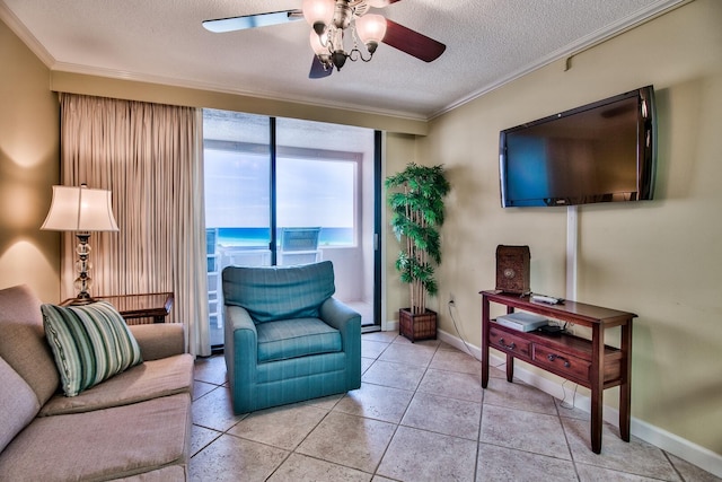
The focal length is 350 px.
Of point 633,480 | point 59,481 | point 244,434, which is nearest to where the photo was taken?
point 59,481

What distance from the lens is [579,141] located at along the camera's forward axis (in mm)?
2262

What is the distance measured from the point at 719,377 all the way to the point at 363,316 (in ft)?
10.4

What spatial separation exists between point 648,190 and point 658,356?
3.10 feet

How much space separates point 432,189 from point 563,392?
2060mm

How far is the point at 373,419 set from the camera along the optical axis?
223 cm

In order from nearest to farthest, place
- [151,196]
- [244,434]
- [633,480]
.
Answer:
1. [633,480]
2. [244,434]
3. [151,196]

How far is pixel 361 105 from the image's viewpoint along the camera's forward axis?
11.9ft

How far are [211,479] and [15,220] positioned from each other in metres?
2.00

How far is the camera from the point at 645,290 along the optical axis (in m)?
2.04

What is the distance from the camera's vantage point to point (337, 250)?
15.0 feet

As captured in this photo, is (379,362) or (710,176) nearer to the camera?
(710,176)

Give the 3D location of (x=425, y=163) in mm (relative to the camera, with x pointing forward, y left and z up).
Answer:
(4070, -762, 914)

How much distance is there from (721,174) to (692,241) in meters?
0.35

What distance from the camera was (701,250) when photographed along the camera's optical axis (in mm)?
1796

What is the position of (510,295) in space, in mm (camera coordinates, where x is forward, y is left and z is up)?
(2512, -1083, -392)

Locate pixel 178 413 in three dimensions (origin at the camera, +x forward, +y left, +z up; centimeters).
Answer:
(148, 78, -74)

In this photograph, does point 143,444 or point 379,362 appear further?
point 379,362

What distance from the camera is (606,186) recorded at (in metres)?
2.12

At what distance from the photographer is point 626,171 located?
2.00 meters

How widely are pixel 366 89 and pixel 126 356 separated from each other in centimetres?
276

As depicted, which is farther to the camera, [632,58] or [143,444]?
[632,58]

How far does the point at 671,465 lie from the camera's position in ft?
5.90
